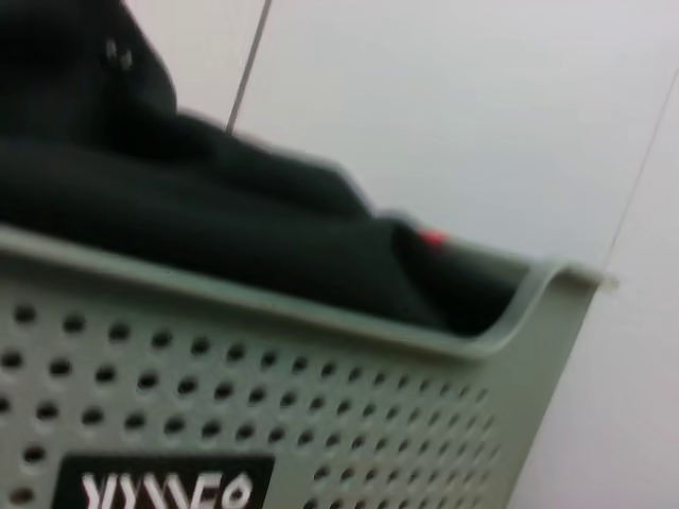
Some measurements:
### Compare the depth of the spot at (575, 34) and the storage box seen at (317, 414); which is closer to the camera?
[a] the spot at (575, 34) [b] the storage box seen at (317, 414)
[b]

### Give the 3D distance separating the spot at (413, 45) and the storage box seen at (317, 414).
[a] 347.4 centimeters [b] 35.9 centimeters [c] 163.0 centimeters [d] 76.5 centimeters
[b]

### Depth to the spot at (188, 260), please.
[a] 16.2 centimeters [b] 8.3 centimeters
[a]

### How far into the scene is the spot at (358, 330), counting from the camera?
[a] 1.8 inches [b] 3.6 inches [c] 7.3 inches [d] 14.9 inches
[c]

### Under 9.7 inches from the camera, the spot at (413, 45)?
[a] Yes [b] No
[b]

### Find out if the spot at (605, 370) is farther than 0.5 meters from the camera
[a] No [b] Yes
[b]

